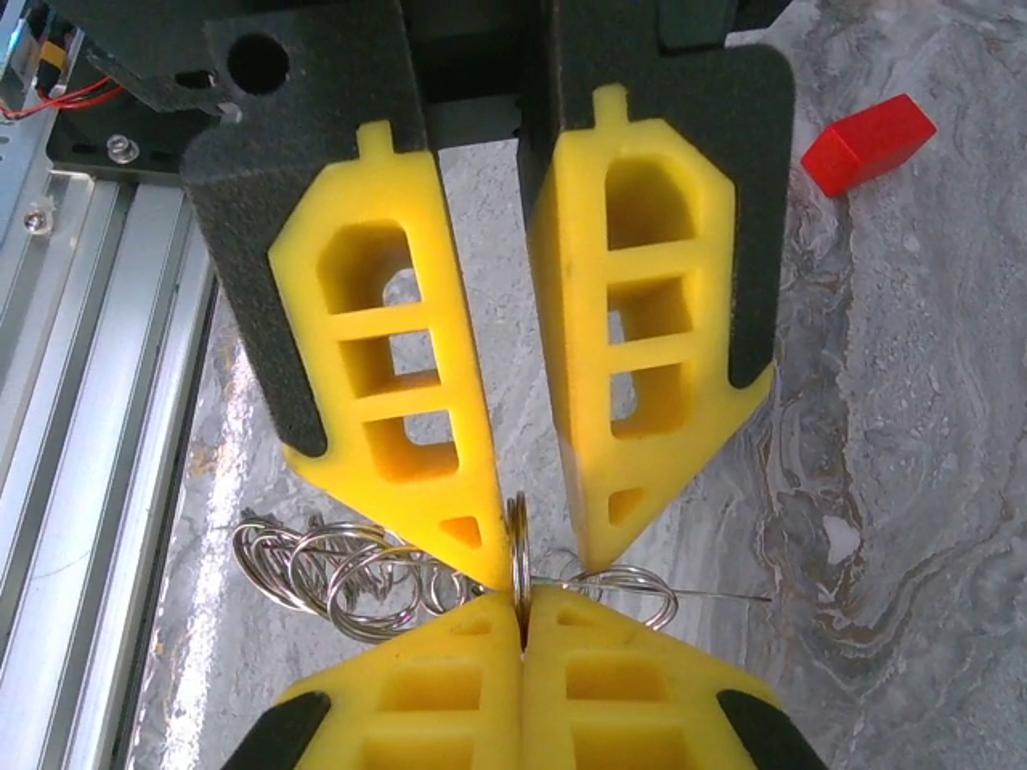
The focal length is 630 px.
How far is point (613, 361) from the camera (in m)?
0.079
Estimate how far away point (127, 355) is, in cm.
27.4
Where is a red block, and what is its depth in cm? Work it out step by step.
Position in the image: (875, 140)
Endpoints: (808, 172), (925, 116)
Size in the image = √((925 − 808)² + (172 − 116)²) = 130 px
Physical size ≈ 6.8 cm
Depth = focal length × physical size ÷ size in the image = 630 × 6.8 ÷ 130 = 33.0 cm
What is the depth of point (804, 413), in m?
0.306
